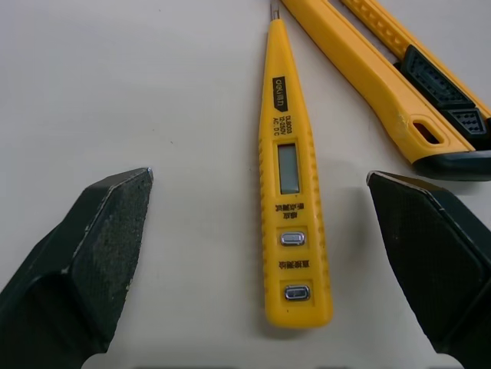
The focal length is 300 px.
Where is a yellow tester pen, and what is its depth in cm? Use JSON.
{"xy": [297, 286], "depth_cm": 8.2}
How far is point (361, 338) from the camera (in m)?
0.083
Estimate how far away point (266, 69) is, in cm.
11.8
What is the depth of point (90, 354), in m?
0.066
